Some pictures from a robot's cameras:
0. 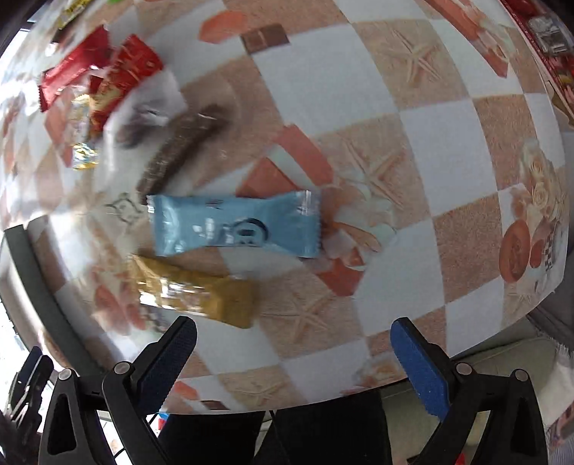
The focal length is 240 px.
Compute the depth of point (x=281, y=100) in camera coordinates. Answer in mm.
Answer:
The z-distance from the camera to point (x=281, y=100) is 122 mm.
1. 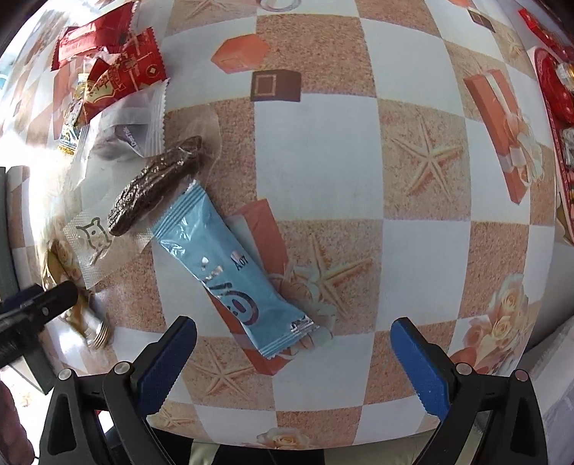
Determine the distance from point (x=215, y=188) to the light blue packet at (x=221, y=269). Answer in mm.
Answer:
The estimated distance from the light blue packet at (x=221, y=269) to point (x=215, y=188) is 57 mm.
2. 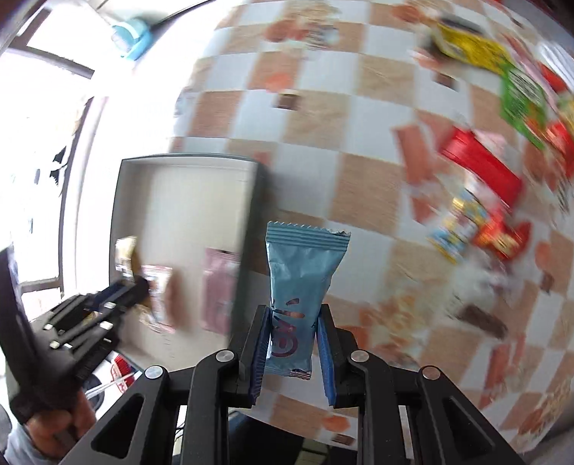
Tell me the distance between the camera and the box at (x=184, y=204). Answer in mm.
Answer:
The box at (x=184, y=204) is at a depth of 305 mm.
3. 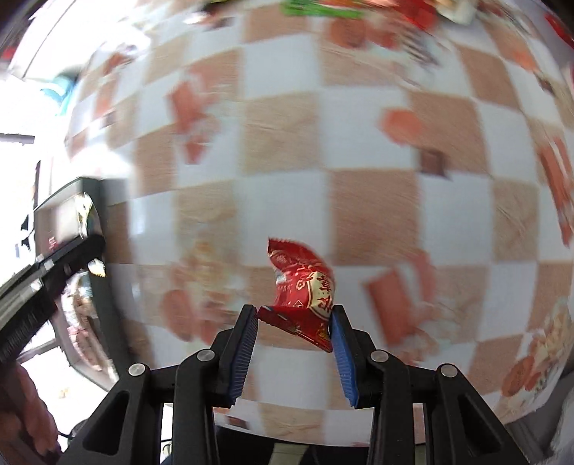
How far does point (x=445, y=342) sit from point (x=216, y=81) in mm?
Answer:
Point (x=216, y=81) and point (x=445, y=342) sit about 309 mm from each other.
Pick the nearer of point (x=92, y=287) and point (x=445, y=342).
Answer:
In the comparison between point (x=92, y=287) and point (x=445, y=342), the closer to the camera is point (x=445, y=342).
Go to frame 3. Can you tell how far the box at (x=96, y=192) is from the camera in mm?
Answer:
The estimated depth of the box at (x=96, y=192) from the camera is 217 mm.
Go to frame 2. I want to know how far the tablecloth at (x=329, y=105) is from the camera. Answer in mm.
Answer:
The tablecloth at (x=329, y=105) lies at roughly 254 mm from the camera.
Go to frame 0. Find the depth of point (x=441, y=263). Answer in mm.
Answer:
Point (x=441, y=263) appears at a camera distance of 137 mm.
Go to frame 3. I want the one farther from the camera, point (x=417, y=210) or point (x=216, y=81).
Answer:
Depth comparison of point (x=417, y=210) and point (x=216, y=81): the farther is point (x=216, y=81).
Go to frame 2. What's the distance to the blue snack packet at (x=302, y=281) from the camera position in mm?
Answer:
The blue snack packet at (x=302, y=281) is at a depth of 100 mm.
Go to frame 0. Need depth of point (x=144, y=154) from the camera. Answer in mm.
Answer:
The distance from the camera to point (x=144, y=154) is 135 mm.
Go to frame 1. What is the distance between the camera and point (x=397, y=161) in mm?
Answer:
Point (x=397, y=161) has a depth from the camera of 158 mm.
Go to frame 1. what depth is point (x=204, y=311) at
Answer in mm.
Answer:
From where the picture was taken, point (x=204, y=311) is about 175 mm away.
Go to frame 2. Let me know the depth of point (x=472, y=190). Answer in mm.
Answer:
Point (x=472, y=190) sits 206 mm from the camera.
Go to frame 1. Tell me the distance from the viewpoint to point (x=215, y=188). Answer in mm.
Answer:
Point (x=215, y=188) has a depth from the camera of 161 mm.
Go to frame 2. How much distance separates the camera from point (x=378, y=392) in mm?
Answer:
From where the picture was taken, point (x=378, y=392) is about 52 mm away.
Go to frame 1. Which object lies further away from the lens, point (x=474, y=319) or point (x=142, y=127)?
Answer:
Measured from the camera, the farther of point (x=474, y=319) and point (x=142, y=127) is point (x=474, y=319).
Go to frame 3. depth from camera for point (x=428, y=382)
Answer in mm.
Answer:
The z-distance from the camera to point (x=428, y=382) is 59 mm.
